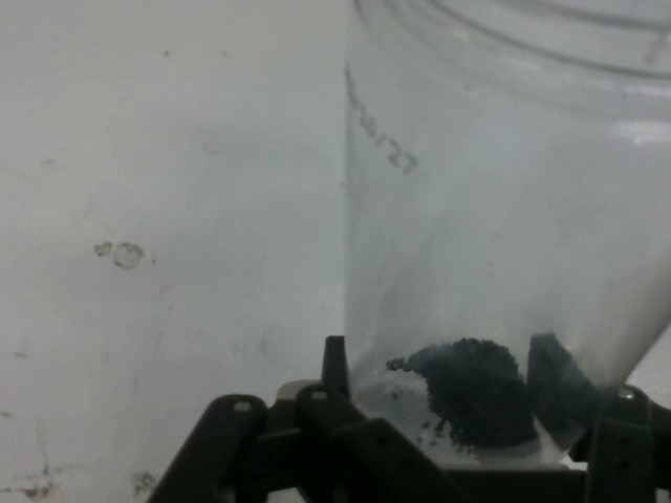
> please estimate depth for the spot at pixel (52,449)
222 mm
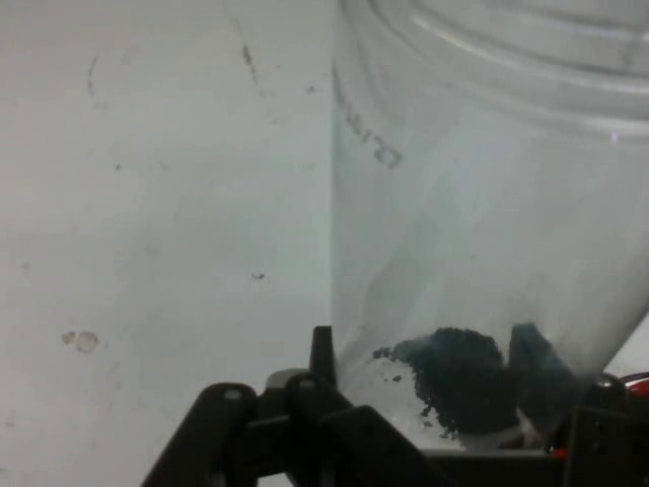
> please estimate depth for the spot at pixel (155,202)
396 mm
